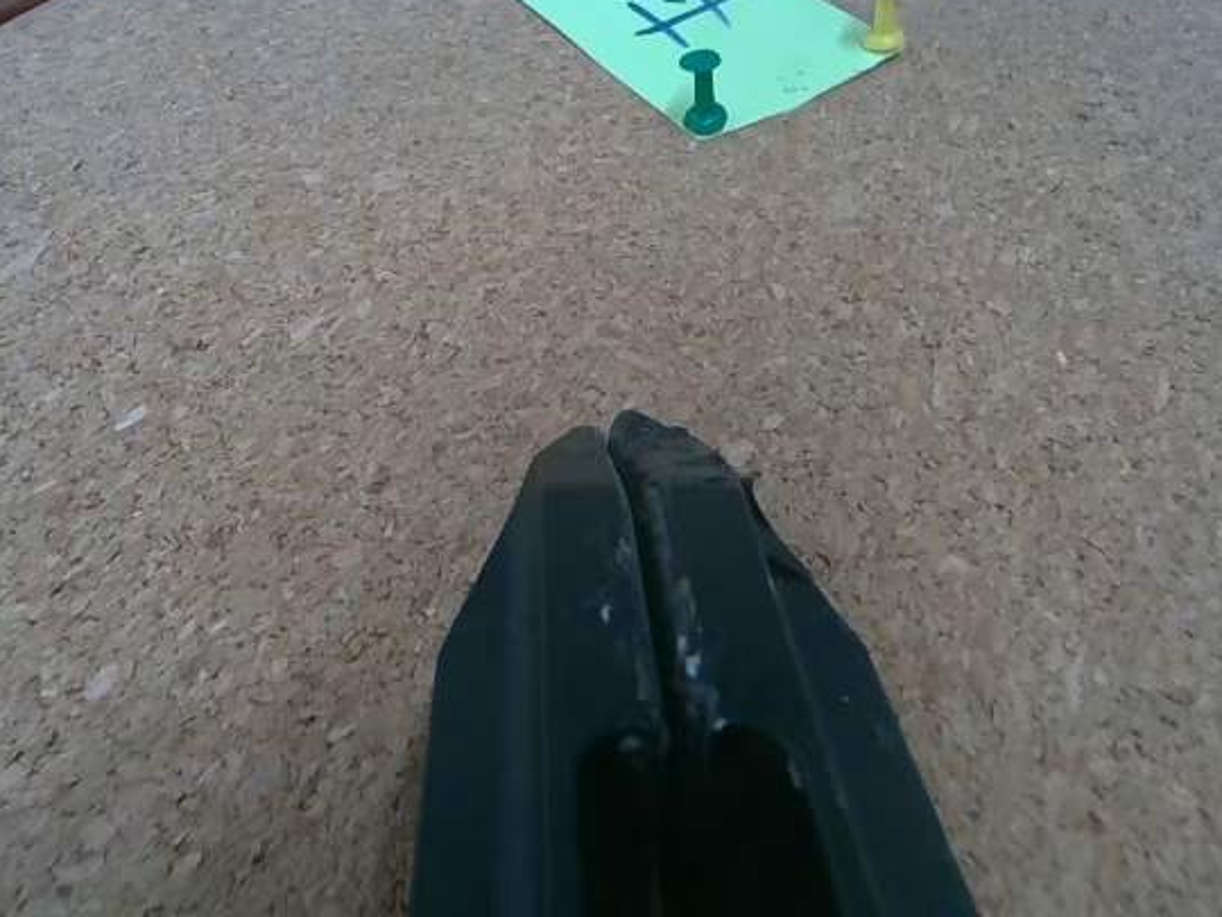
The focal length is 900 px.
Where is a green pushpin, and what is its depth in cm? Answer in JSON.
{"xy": [702, 91], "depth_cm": 15.3}
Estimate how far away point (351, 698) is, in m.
0.090
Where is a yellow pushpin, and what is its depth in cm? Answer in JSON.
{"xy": [883, 12], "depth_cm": 16.6}
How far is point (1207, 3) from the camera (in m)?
0.183
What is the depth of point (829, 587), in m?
0.096
